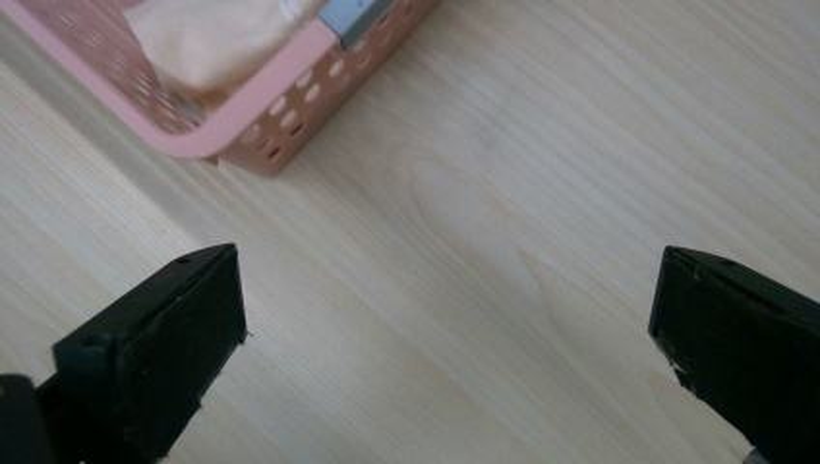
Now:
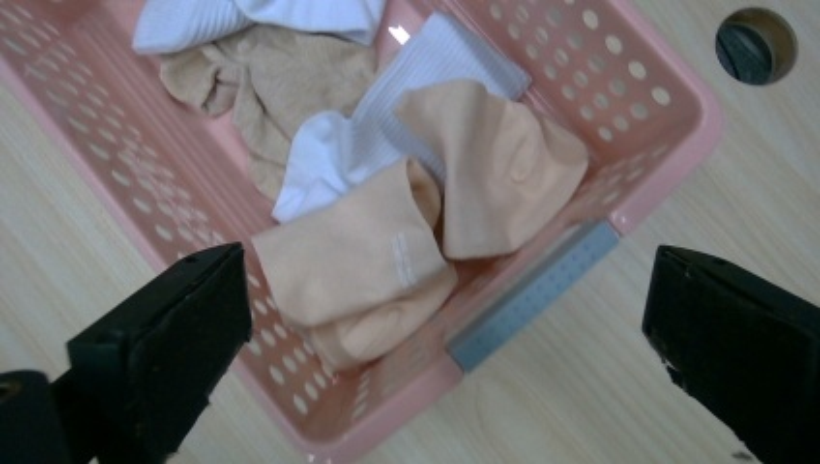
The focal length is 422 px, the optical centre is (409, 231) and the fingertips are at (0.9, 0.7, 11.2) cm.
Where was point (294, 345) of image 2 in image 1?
[181, 105]
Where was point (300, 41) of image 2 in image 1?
out of view
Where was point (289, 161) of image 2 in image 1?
out of view
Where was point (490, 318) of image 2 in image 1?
out of view
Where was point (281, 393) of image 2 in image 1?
[147, 109]
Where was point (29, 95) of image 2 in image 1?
out of view
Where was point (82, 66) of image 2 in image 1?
out of view
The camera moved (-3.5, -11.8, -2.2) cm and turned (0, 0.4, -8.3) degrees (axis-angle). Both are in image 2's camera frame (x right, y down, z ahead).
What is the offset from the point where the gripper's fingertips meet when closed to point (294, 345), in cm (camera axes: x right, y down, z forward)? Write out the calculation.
Same point in image 1: (181, 105)
Lens distortion: small
Corrected for the turn = (181, 105) rotated by (0, -0.4, 8.3) degrees = (198, 73)
Shift in y = 73 - 345 = -272 px
Pixels from centre = 73 - 231 = -158 px
Depth = (focal length * move down - pixels from centre * move ahead) / shift = (422 * (-11.8) - (-158) * (-2.2)) / (-272) = (-4979.6 - 347.6) / (-272) = -5327.2 / (-272) = 19.6 cm
Right of the camera = (x - centre x) * depth / focal length = (294 - 409) * 19.6 / 422 = -5.3 cm
Down from the camera = (y - centre y) * depth / focal length = (345 - 231) * 19.6 / 422 = 5.3 cm
From the fingertips = (right, down, depth) - fingertips = (-5.3, 5.3, 19.6) - (0.9, 0.7, 11.2) = (-6.2, 4.6, 8.4) cm
Would closing now pinch that exact spot? no
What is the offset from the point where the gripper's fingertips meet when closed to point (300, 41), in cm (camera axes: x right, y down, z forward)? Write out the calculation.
Same point in image 1: out of view, so can't triangulate
Depth ~ 23.1 cm
Right of the camera = (x - centre x) * depth / focal length = (300 - 409) * 23.1 / 422 = -6.0 cm
Down from the camera = (y - centre y) * depth / focal length = (41 - 231) * 23.1 / 422 = -10.4 cm
From the fingertips = (right, down, depth) - fingertips = (-6.0, -10.4, 23.1) - (0.9, 0.7, 11.2) = (-6.9, -11.1, 11.9) cm
Would closing now pinch that exact spot? no
